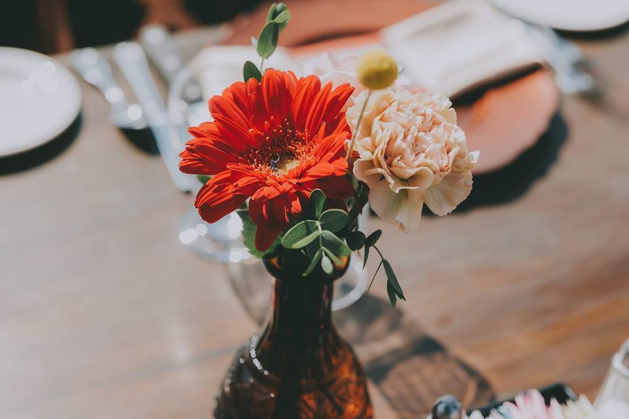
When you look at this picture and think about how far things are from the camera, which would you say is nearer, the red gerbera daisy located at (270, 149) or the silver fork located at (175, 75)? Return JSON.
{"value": "red gerbera daisy"}
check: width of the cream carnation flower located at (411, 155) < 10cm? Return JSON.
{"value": true}
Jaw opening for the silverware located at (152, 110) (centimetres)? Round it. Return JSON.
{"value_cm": 2}
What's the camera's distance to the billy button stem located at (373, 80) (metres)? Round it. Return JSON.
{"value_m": 0.51}
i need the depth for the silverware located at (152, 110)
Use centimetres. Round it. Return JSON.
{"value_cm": 94}
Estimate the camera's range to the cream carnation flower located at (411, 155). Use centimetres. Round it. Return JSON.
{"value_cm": 53}
